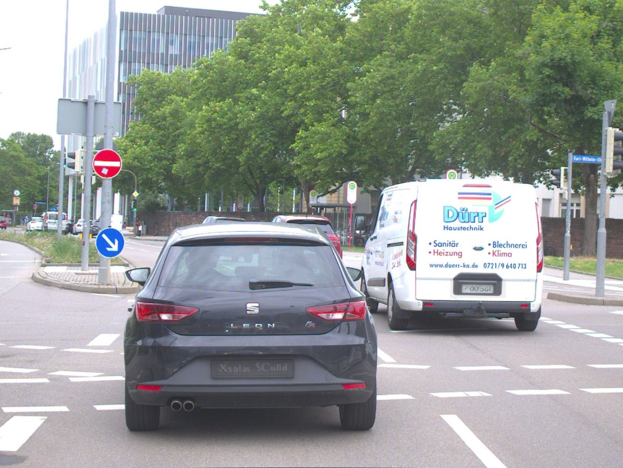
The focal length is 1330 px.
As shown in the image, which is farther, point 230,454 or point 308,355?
point 230,454

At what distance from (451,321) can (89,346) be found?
4.54 m

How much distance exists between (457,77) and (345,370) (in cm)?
6659

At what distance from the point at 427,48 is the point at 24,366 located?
211 feet

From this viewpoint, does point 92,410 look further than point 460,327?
No

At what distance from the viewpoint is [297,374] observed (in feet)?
26.7

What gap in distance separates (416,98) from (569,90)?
86.4 ft

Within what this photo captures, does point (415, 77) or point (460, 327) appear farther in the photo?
point (415, 77)

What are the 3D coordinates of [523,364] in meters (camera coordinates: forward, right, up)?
(14.31, 2.26, -1.39)

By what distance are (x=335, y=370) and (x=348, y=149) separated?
7097cm

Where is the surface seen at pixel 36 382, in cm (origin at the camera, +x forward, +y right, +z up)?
(1244, -257, -138)

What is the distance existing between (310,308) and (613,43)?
152ft

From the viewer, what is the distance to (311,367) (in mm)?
8051

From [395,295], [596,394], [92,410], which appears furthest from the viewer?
[395,295]

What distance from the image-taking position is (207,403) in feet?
26.5

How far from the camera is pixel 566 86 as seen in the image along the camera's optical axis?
1937 inches

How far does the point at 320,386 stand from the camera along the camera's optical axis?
26.7ft

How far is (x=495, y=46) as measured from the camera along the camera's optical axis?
7661 centimetres

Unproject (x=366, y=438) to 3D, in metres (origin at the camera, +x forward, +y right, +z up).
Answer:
(8.50, 0.35, -1.29)

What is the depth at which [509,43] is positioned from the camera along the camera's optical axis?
72917 millimetres

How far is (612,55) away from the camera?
5258 centimetres

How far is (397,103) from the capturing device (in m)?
74.9

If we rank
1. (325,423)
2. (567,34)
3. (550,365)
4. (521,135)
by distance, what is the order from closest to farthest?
1. (325,423)
2. (550,365)
3. (567,34)
4. (521,135)
